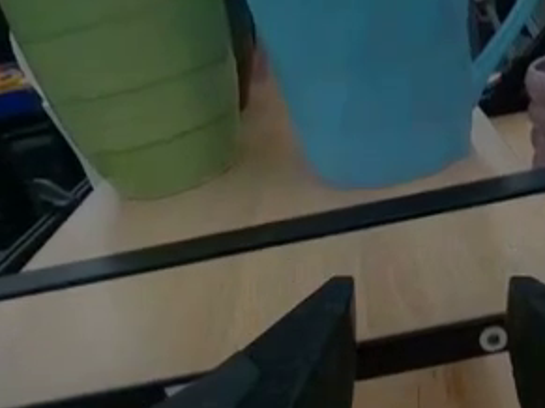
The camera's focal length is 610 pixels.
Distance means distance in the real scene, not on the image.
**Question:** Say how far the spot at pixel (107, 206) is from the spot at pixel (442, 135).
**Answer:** I get 15.5 centimeters.

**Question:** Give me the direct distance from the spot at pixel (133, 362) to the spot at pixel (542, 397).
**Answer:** Roughly 11.8 centimeters.

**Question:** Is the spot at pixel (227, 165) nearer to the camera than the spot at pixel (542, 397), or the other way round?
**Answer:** The spot at pixel (542, 397) is closest.

